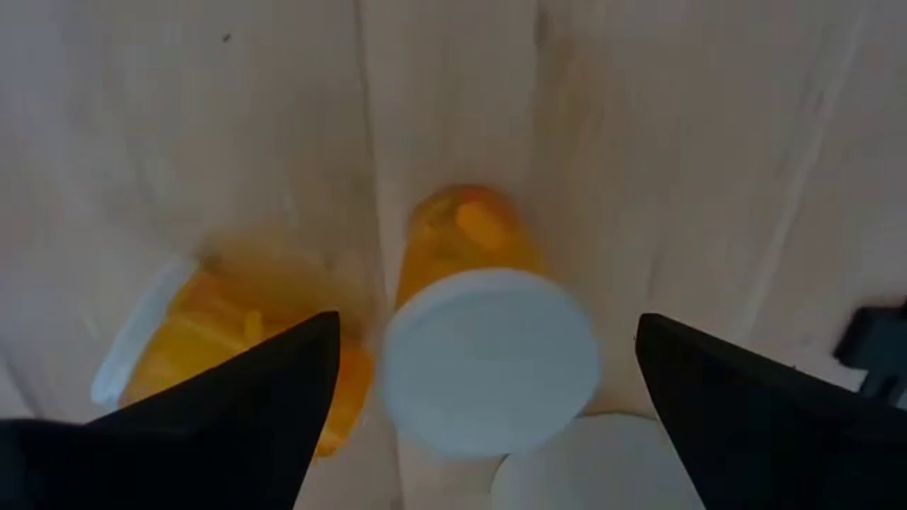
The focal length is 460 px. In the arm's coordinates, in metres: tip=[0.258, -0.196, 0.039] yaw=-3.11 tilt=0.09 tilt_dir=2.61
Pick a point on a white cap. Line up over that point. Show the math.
White cap: at (488, 353)
Spot straight below the gripper: (498, 339)
Offset right in the picture ≈ -0.006 m
Offset up in the picture ≈ 0.008 m (measured parallel to the ground, though from here the point appears below the landing spot)
Picture right, in the arm's axes = (cos(yaw), sin(yaw)) = (cos(-3.11), sin(-3.11)) = (-1.000, -0.032)
Picture up, in the arm's axes = (-sin(yaw), cos(yaw)) = (0.032, -1.000)
Move = offset right × picture right + offset up × picture up = -0.006 × (-1.000, -0.032) + 0.008 × (0.032, -1.000) = (0.006, -0.008) m
Target = tip + move = (0.258, -0.196) + (0.006, -0.008) = (0.264, -0.204) m
Length of the move = √(0.006² + (-0.008)²) = 0.010 m
Already lined up (within 0.02 m)? 0.010 < 0.02, so yes
